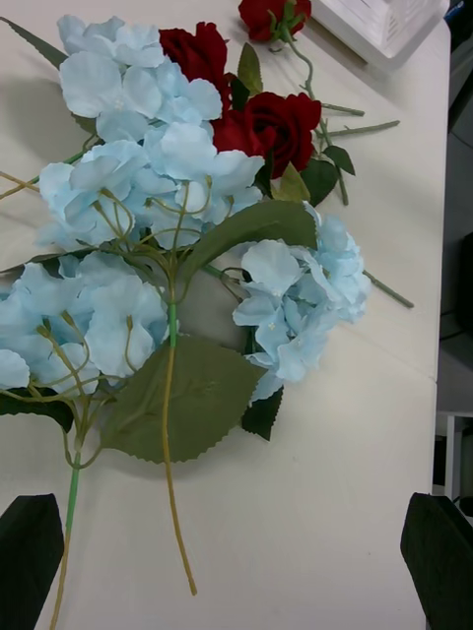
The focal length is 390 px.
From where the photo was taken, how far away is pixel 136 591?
0.812 ft

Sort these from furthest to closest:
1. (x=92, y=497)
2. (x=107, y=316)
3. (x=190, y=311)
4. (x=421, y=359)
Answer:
(x=421, y=359) > (x=190, y=311) > (x=92, y=497) > (x=107, y=316)

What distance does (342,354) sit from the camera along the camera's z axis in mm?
394

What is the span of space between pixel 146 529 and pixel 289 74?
554 millimetres

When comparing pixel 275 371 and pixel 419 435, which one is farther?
pixel 419 435

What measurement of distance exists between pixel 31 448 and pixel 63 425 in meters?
0.05

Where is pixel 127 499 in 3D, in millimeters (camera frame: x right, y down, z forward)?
(-73, 126, 263)

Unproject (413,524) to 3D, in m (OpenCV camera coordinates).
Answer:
(0.046, 0.054, 0.099)

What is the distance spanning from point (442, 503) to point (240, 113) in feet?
1.17

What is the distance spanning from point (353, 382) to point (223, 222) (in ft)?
0.75

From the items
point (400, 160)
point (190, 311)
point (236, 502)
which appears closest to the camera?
point (236, 502)

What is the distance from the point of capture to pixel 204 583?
26.7cm

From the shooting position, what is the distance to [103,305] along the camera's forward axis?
8.98 inches

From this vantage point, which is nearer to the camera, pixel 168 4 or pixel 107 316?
pixel 107 316

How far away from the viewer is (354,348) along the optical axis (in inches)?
15.92

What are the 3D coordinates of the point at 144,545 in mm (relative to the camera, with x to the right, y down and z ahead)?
(-61, 156, 258)

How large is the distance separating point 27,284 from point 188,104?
189mm

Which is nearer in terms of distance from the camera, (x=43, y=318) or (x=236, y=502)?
(x=43, y=318)

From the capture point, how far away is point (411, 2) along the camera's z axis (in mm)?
630

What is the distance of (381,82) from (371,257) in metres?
0.36

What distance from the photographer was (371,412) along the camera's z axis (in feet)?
1.27

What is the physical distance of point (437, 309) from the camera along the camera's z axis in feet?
1.61

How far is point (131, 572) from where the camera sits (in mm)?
249
